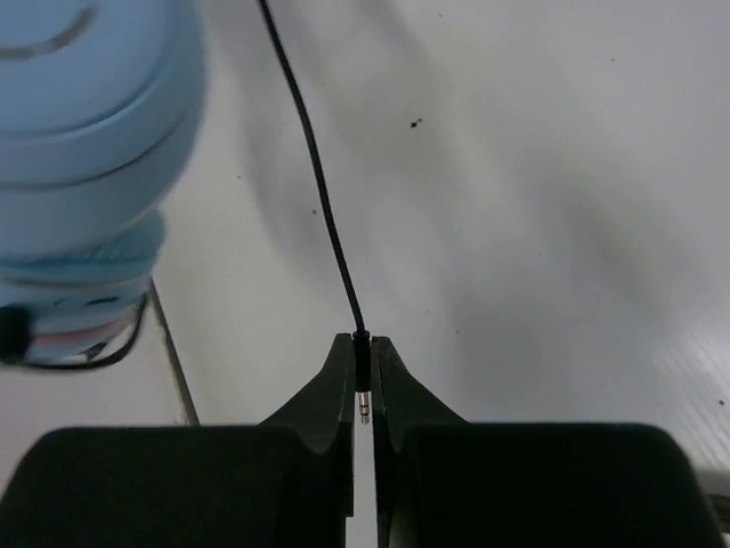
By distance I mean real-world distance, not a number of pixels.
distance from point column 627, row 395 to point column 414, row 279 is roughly 14.2 centimeters
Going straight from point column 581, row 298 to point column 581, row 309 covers 0.6 centimeters.
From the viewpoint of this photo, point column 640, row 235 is 23.8 centimeters away.
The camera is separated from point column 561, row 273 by 25.7 centimeters.
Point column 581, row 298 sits 25.1 centimeters from the camera.
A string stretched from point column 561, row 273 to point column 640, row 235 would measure 4.4 centimeters.
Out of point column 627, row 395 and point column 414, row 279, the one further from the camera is point column 414, row 279.
